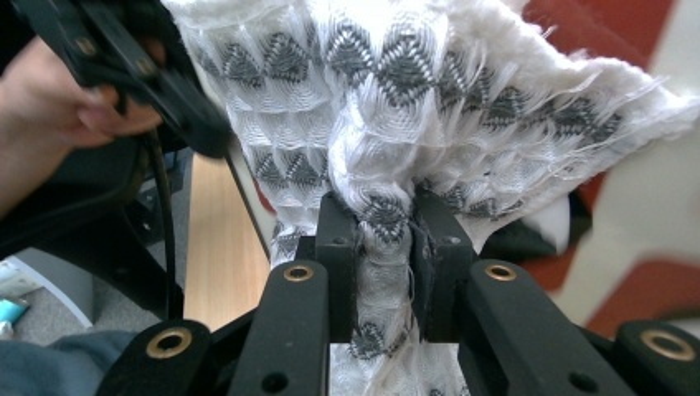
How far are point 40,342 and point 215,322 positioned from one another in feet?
4.436

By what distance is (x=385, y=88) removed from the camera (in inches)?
2.71

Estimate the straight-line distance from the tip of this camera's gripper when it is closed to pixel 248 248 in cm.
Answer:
28.7

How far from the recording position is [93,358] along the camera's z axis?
339mm

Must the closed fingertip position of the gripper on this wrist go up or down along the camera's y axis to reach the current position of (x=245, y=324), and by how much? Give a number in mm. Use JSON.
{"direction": "down", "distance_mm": 18}

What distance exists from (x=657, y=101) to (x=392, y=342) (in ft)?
0.254

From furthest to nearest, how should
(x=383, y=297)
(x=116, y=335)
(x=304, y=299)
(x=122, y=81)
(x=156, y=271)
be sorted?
(x=156, y=271), (x=116, y=335), (x=122, y=81), (x=383, y=297), (x=304, y=299)

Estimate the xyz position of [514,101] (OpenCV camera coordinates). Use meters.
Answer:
(0.035, -0.020, 0.075)

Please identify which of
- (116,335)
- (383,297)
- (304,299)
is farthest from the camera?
(116,335)

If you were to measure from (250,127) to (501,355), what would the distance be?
0.070 m

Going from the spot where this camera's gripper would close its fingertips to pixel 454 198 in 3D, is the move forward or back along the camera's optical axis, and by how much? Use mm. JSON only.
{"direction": "back", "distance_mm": 21}

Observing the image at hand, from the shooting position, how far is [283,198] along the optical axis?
0.318ft

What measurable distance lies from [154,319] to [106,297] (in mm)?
255

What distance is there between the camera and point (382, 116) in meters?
0.071

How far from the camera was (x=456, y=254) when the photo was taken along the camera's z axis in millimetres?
74

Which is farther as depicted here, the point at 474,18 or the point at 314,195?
the point at 314,195

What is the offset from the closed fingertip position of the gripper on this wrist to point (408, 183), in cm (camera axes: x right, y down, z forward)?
(0.6, -1.0, -2.6)

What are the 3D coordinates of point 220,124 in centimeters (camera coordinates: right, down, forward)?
(-5.4, -3.1, 15.0)

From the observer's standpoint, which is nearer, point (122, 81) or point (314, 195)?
point (314, 195)

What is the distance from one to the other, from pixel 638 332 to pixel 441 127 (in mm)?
50

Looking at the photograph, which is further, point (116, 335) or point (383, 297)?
point (116, 335)

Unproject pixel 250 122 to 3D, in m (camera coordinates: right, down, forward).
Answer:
(-0.023, -0.018, 0.085)

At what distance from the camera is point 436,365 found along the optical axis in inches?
3.84

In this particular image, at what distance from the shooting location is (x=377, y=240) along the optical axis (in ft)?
0.275

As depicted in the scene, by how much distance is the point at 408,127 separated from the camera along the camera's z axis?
7.3 centimetres

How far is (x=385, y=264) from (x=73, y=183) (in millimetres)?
355

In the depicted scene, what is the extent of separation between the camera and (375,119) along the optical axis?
0.071m
